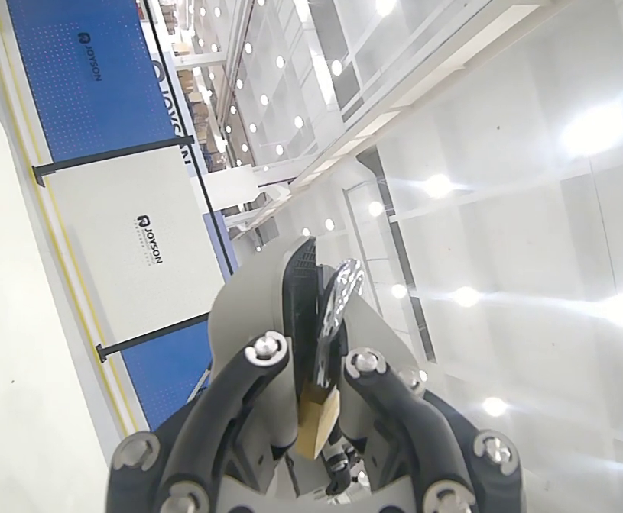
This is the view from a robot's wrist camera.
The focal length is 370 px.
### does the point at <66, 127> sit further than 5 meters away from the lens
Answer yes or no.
No

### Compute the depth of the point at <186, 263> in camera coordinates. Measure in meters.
From the viewpoint of this photo, the point at <186, 263> is 3.01 meters away.

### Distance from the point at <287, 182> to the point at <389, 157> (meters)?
From the point at <389, 157> to the point at <287, 182> it is 3.25 meters.

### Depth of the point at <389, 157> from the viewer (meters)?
In this image, the depth of the point at <389, 157> is roughly 8.69 meters.

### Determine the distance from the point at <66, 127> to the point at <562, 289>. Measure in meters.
The segment joining the point at <66, 127> and the point at <562, 289> has a length of 7.02 meters.

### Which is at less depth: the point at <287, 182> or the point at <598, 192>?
Comparing how far the point at <287, 182> and the point at <598, 192> are from the camera, the nearer is the point at <598, 192>.

